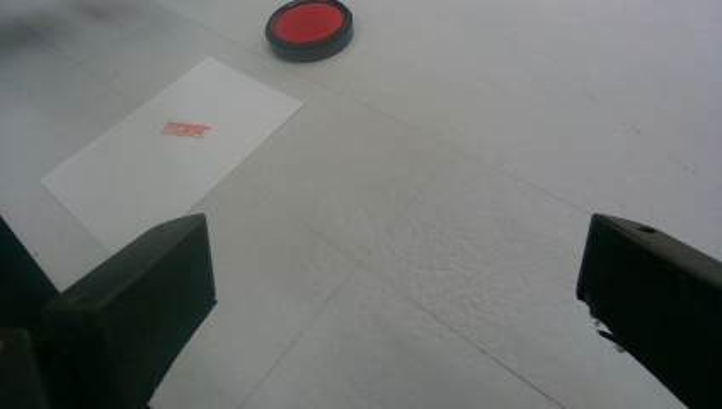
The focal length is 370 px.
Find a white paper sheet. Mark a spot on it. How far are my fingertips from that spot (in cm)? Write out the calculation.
Where the fingertips would meet: pixel (389, 225), depth ~ 11.2 cm
White paper sheet: pixel (128, 184), depth ~ 23.1 cm
Ahead = object depth - fingertip depth = 23.1 - 11.2 = 11.9 cm
Right of the fingertips ~ -15.4 cm
Down from the fingertips ~ -1.8 cm
Straight-line distance = sqrt(ahead**2 + right**2 + down**2) = sqrt(11.9**2 + (-15.4)**2 + (-1.8)**2) = 19.5 cm
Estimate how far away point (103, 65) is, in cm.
30.3
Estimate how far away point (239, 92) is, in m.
0.268
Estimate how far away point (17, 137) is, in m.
0.265
